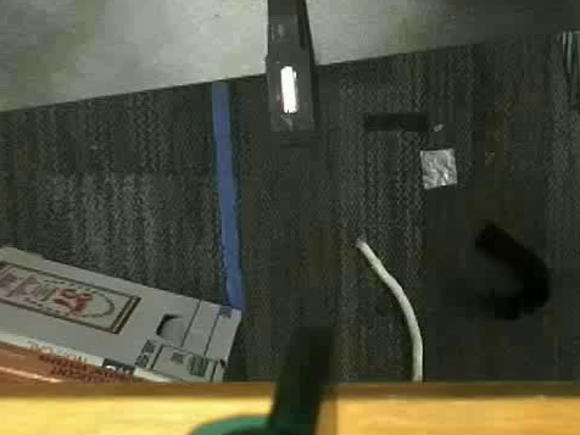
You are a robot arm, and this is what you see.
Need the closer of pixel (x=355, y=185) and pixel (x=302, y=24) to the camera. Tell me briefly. Pixel (x=302, y=24).
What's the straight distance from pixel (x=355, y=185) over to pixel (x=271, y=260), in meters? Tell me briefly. Looks like 0.15 metres.
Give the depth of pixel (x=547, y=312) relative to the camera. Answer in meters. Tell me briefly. 1.23 metres.
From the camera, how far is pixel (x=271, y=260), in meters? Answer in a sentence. The depth is 1.24 metres.
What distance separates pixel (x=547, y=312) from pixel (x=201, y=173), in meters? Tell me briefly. Roughly 0.52 metres.
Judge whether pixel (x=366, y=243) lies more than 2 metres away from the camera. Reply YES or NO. NO.
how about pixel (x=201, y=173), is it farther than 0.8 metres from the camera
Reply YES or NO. YES.
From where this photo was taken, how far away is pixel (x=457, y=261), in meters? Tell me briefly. 1.22 metres or so.
